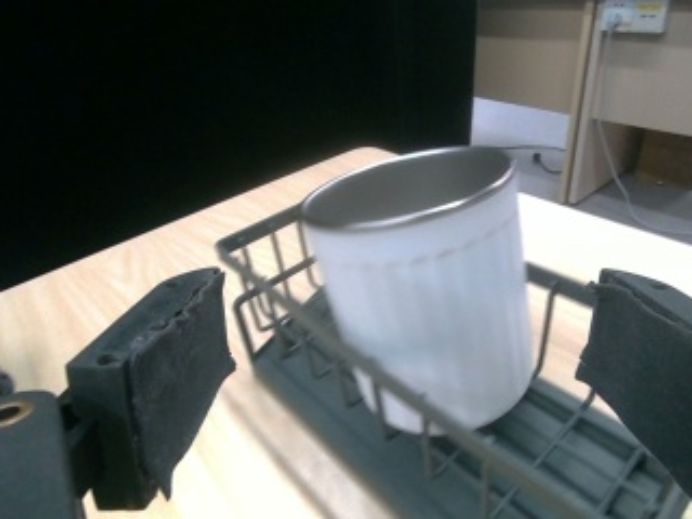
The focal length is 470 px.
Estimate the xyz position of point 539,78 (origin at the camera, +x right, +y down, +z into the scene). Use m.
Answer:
(0.676, -0.630, 1.609)

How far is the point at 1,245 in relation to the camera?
789 millimetres

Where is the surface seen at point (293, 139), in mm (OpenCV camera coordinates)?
(-132, -301, 1186)

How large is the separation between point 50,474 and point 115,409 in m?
0.01

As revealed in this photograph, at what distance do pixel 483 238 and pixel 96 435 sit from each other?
0.12m

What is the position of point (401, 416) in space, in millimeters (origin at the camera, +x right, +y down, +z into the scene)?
(24, 67, 200)

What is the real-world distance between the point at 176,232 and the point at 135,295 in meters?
0.11

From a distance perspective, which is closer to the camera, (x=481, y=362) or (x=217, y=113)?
(x=481, y=362)

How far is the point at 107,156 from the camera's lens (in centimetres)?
86.8

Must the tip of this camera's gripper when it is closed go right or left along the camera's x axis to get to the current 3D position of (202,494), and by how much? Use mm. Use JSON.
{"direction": "left", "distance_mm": 90}

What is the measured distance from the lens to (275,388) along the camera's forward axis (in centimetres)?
29.4

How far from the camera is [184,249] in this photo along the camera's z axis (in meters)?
0.47

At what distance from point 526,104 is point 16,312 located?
1.71 metres

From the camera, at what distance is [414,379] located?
177 millimetres

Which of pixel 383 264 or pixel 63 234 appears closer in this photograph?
pixel 383 264

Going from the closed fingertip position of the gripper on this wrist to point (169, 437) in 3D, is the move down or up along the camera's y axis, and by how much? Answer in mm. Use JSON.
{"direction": "down", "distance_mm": 22}

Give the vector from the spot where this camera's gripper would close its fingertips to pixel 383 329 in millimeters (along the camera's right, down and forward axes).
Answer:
(1, 19, 58)

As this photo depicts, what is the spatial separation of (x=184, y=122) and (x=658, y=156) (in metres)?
1.72

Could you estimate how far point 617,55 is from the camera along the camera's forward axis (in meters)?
1.39

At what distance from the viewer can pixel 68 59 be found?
0.78m

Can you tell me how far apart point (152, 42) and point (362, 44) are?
59.8cm

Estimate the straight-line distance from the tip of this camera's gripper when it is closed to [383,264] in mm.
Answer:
43

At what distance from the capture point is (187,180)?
1005 mm

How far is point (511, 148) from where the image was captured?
2256 mm

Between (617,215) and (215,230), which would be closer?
(215,230)

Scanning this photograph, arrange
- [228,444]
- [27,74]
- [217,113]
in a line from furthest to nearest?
[217,113], [27,74], [228,444]

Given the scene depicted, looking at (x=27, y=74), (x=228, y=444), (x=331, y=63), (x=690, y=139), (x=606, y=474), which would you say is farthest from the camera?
(x=690, y=139)
